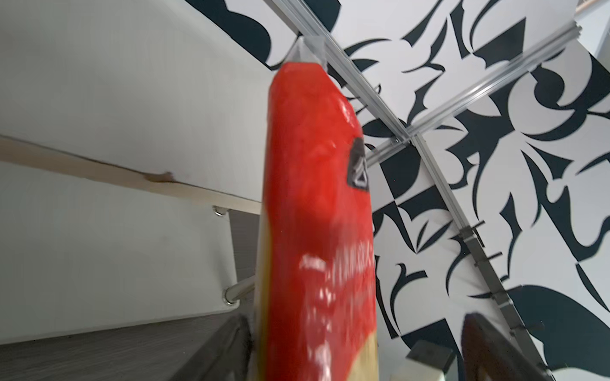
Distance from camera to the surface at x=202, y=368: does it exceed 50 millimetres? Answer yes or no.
Yes
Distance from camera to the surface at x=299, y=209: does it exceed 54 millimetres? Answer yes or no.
Yes
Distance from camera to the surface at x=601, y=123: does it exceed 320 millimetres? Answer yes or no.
Yes
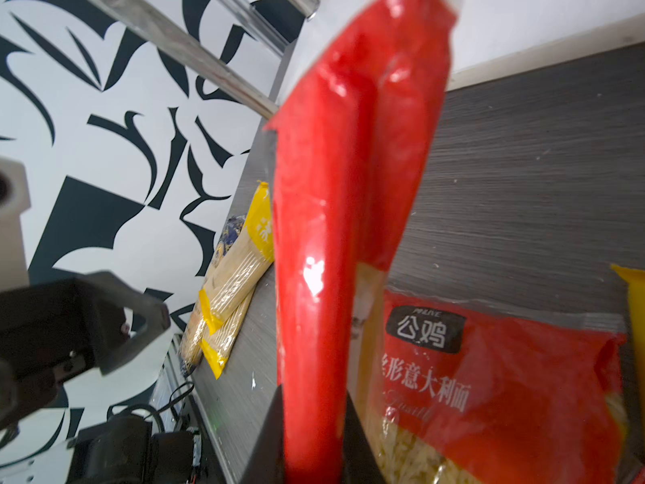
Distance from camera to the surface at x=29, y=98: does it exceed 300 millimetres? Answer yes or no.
Yes
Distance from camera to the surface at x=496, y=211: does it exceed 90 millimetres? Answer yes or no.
Yes
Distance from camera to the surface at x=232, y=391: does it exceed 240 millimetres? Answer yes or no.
Yes
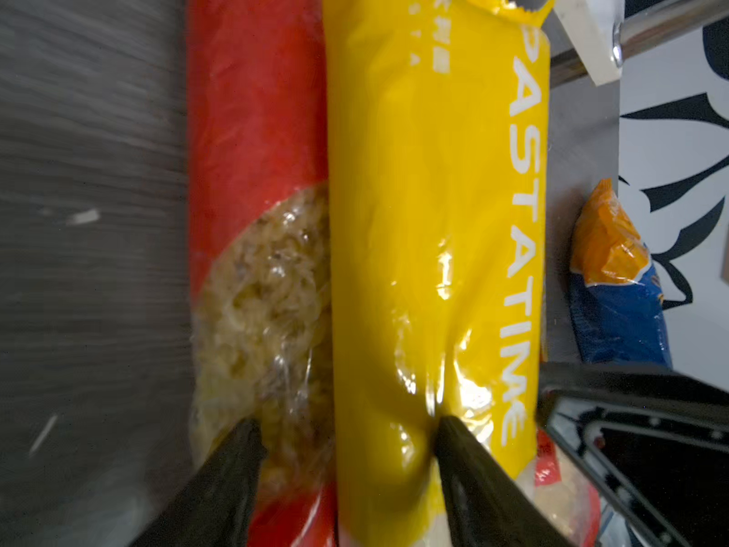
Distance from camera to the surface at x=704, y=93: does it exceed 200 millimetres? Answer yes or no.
Yes
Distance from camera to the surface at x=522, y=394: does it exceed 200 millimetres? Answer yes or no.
No
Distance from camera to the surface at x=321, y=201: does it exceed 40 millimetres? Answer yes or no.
Yes
